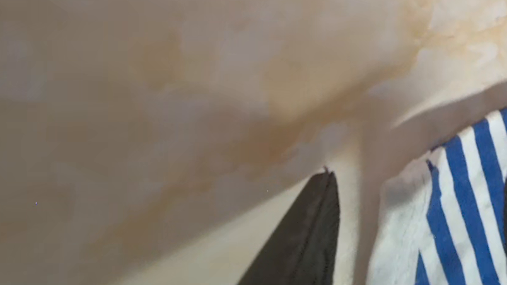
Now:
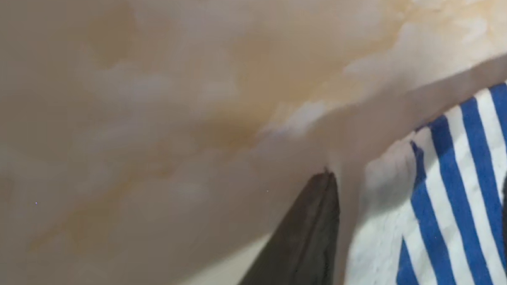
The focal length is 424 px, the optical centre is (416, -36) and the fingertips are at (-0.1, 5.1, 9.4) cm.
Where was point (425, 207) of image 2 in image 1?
[440, 223]
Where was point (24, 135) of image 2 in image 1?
[81, 149]
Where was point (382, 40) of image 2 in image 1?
[400, 64]
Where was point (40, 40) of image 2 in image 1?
[97, 64]
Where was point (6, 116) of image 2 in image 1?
[66, 132]
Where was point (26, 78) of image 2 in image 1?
[84, 98]
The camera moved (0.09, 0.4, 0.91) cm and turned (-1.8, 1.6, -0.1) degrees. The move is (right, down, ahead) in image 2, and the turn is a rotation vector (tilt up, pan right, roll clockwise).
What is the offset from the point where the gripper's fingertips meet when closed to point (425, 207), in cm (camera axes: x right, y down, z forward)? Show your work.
Same point in image 1: (440, 223)
Lens distortion: small
With the camera's turn undone = (440, 223) rotated by (1.8, -1.6, 0.1) degrees = (427, 205)
Disparity in x = 427 - 425 = 2 px, too small to triangulate
Estimated depth: about 10.8 cm
Right of the camera: about 0.2 cm
Down from the camera: about 5.8 cm
Offset = (right, down, depth) - fingertips = (0.2, 5.8, 10.8) - (-0.1, 5.1, 9.4) = (0.3, 0.7, 1.4) cm
Between the fingers? maybe
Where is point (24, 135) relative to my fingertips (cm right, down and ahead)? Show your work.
Same point in image 1: (81, 149)
Lens distortion: small
With the camera's turn undone = (81, 149) rotated by (1.8, -1.6, 0.1) degrees = (66, 137)
Disparity in x = 66 - 24 = 42 px
Pixels from centre = 66 - 416 = -350 px
Depth = (focal length * move right - pixels from centre * move ahead) / disparity = (424 * 0.09 - (-350) * 0.91) / 42 = (38.16 - (-318.5)) / 42 = 356.66 / 42 = 8.5 cm
Right of the camera: about -7.9 cm
Down from the camera: about 3.2 cm
Offset = (right, down, depth) - fingertips = (-7.9, 3.2, 8.5) - (-0.1, 5.1, 9.4) = (-7.8, -1.9, -0.9) cm
Between the fingers? no
